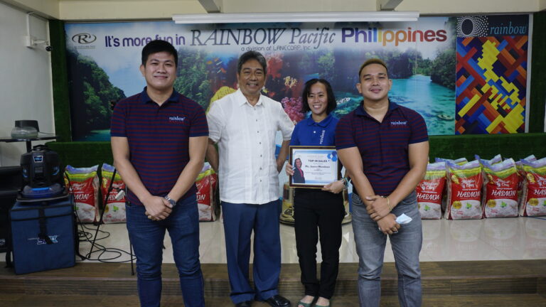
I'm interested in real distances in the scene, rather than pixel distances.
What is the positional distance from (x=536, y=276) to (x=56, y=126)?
5473mm

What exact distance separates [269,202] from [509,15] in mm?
4570

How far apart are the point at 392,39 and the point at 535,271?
332 cm

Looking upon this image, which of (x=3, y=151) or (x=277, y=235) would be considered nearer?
(x=277, y=235)

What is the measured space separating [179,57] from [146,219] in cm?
350

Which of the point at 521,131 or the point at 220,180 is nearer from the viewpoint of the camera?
the point at 220,180

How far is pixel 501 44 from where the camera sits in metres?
5.04

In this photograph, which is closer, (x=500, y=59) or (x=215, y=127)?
(x=215, y=127)

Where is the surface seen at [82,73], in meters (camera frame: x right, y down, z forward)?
(-2.56, -1.07, 5.16)

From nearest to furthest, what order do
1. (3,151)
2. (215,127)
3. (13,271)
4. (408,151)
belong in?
1. (408,151)
2. (215,127)
3. (13,271)
4. (3,151)

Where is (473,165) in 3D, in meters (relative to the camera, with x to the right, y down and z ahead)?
(2.16, 0.13, 4.14)

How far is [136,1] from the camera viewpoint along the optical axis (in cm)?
497

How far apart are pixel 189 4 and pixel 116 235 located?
10.00ft

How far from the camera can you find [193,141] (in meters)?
2.05

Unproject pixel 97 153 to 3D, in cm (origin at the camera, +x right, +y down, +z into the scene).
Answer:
(-215, 0, 471)

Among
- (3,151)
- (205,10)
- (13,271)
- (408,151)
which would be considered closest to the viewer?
(408,151)

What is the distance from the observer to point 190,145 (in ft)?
6.74

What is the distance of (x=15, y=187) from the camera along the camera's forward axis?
348 cm

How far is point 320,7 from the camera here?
5.00 m

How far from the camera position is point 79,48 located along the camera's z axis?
5113 millimetres

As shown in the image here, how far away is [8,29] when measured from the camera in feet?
14.0

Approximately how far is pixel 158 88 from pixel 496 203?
377 cm

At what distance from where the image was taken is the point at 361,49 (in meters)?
5.07
